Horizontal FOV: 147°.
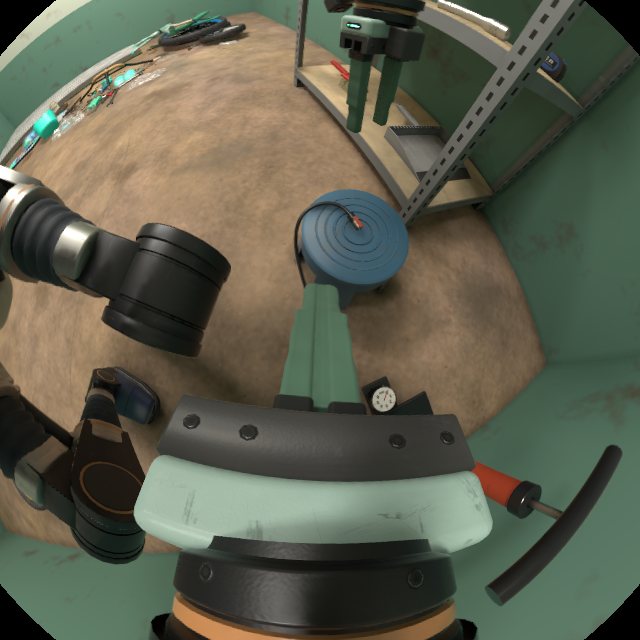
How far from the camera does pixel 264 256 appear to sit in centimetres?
62.0

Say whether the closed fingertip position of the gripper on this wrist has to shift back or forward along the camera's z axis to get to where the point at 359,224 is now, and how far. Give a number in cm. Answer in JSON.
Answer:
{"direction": "forward", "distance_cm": 28.3}

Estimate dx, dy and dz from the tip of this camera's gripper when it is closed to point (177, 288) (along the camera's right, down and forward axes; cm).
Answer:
(-12.0, -1.0, 1.8)

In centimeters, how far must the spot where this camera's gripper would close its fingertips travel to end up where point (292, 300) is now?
44.6

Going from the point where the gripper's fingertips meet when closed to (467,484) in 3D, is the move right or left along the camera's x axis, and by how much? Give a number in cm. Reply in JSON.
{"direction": "right", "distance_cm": 3.5}

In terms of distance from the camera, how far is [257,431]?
0.180ft

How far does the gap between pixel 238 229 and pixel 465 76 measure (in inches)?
36.63

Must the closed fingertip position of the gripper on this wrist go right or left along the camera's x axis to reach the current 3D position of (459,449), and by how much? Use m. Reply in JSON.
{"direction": "right", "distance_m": 0.037}

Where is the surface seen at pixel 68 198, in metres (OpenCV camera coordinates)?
(-1.084, -0.524, 0.587)

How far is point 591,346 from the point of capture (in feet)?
1.483

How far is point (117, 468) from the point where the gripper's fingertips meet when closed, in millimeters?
336

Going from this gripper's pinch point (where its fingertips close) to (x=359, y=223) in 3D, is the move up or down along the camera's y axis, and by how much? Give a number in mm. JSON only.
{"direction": "up", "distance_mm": 169}

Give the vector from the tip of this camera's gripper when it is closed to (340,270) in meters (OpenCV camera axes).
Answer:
(0.037, -0.074, 0.284)

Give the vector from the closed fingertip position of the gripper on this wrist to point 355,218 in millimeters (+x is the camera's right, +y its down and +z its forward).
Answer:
(68, -179, 285)

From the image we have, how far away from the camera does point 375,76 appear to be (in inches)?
28.41

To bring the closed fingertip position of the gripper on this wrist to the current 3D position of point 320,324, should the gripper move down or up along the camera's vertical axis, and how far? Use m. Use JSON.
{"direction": "down", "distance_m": 0.019}

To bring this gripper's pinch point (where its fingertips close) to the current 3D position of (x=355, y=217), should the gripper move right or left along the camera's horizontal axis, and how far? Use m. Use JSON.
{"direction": "right", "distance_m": 0.068}

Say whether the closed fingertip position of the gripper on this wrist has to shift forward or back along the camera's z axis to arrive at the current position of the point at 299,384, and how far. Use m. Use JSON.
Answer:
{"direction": "back", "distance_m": 0.084}

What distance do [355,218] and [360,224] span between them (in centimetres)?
1.6
